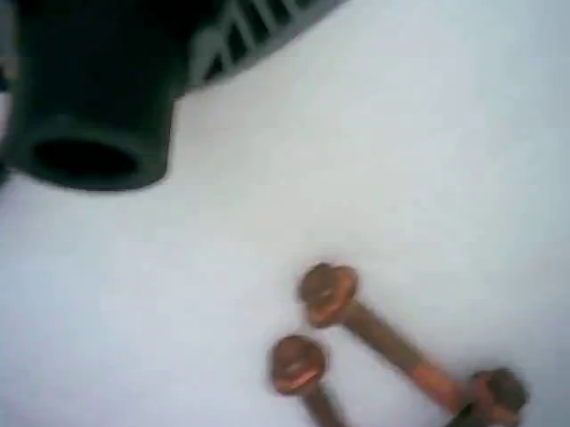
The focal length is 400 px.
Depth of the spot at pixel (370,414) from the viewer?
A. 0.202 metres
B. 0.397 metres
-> A. 0.202 metres
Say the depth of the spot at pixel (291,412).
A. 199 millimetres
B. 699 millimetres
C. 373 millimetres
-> A. 199 millimetres
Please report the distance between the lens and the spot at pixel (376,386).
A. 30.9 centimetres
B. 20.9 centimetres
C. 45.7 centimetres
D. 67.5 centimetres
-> B. 20.9 centimetres
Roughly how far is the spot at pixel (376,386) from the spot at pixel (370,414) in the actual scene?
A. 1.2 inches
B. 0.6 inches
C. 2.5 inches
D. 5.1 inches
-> B. 0.6 inches
